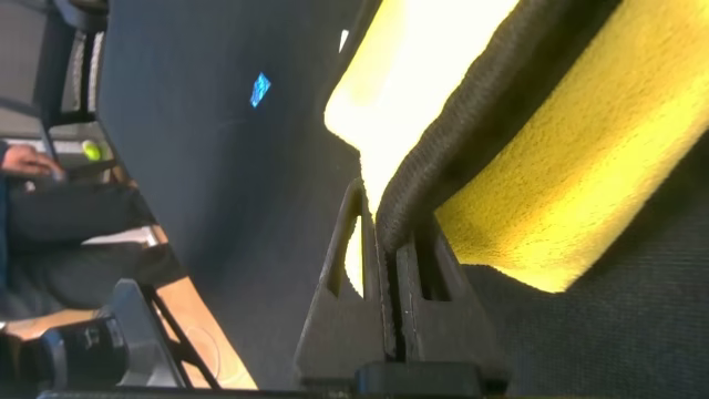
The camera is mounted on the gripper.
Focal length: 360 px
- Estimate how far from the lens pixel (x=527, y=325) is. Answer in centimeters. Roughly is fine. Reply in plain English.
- It's 17 centimeters away.
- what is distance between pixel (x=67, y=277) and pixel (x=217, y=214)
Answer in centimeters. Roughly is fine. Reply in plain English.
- I get 87 centimeters.
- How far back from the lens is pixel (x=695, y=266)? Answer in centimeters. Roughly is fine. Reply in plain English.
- Pixel (x=695, y=266) sits about 13 centimeters away.
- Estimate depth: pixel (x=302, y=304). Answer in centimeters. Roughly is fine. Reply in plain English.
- It's roughly 27 centimeters from the lens.
